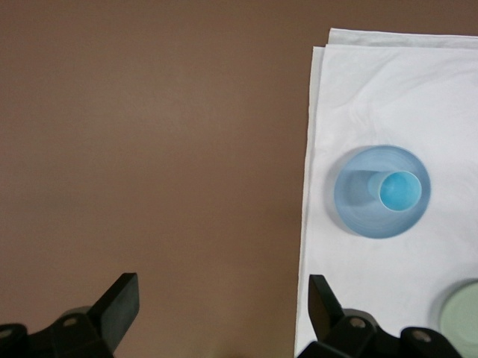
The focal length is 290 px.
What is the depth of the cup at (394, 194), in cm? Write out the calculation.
Real size ≈ 7.7 cm
Edges: (394, 171), (394, 210)
Size in pixels = 210 - 171 = 39 px
Depth = focal length * real size / size in pixels = 290 * 7.7 / 39 = 57.3 cm
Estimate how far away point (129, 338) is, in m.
0.701
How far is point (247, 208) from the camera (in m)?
0.634
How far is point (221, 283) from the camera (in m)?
0.664
